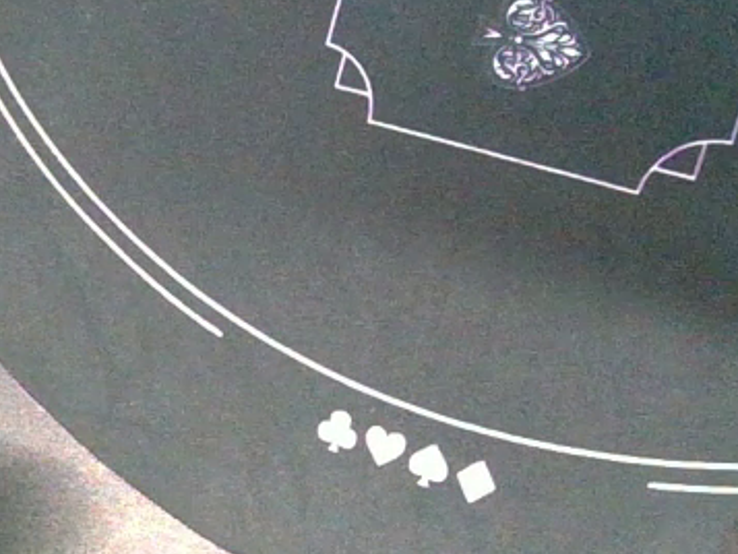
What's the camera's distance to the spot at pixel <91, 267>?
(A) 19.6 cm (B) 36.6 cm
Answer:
(A)
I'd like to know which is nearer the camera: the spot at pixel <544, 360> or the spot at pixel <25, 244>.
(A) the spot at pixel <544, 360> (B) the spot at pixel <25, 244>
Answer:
(A)
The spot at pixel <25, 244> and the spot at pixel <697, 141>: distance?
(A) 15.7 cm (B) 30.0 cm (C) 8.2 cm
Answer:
(A)
